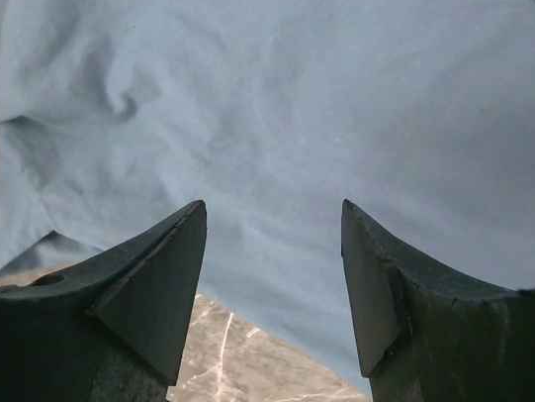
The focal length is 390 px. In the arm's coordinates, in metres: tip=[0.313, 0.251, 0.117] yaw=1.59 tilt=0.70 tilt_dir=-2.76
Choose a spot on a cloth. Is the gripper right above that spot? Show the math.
Cloth: pixel (268, 74)
Where the gripper would land: (325, 156)
Error right in the image ≈ -0.037 m
Error up in the image ≈ 0.050 m
Image right, in the arm's axes = (cos(yaw), sin(yaw)) = (cos(1.59), sin(1.59)) = (-0.019, 1.000)
Image up, in the arm's axes = (-sin(yaw), cos(yaw)) = (-1.000, -0.019)
Move = error right * image right + error up * image up = -0.037 * (-0.019, 1.000) + 0.050 * (-1.000, -0.019) = (-0.049, -0.038) m
New position = tip + move = (0.313, 0.251) + (-0.049, -0.038) = (0.264, 0.213) m
Length of the move = sqrt((-0.049)^2 + (-0.038)^2) = 0.062 m
Lined up (within 0.02 m)? 0.062 >= 0.02, so no
